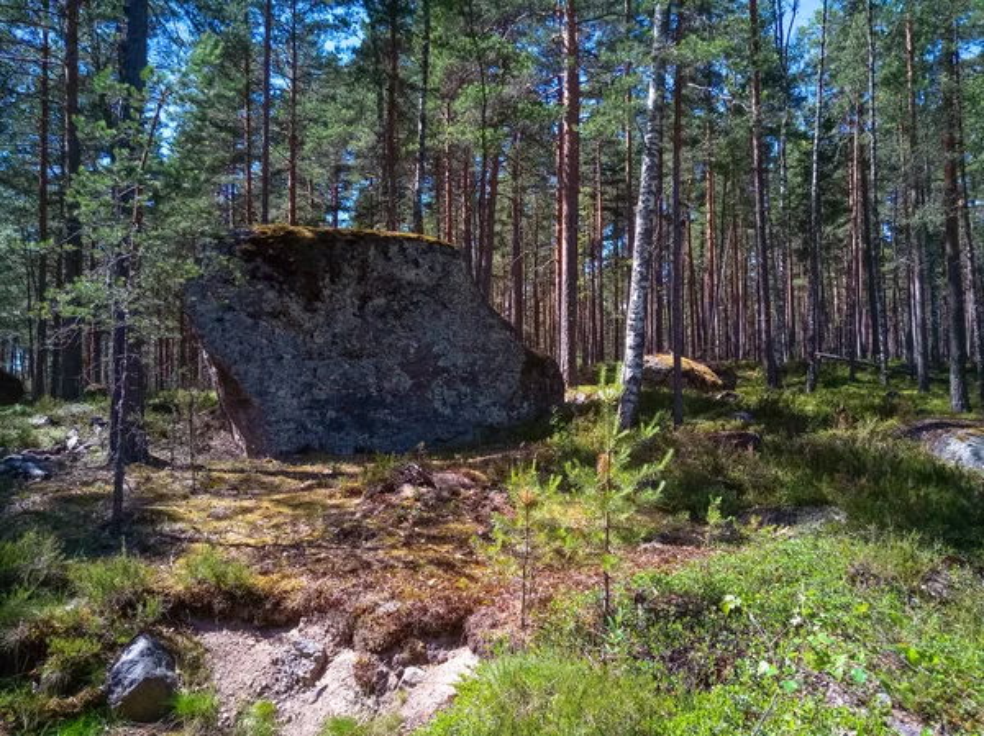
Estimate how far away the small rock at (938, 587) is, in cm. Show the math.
Opposite edges: (919, 585), (952, 585)
Actual span ≈ 25.7 cm
Span in pixels = 952 - 919 = 33 px
Focal length ≈ 560 px
Depth = focal length × actual span / span in pixels = 560 × 25.7 / 33 = 436.1 cm
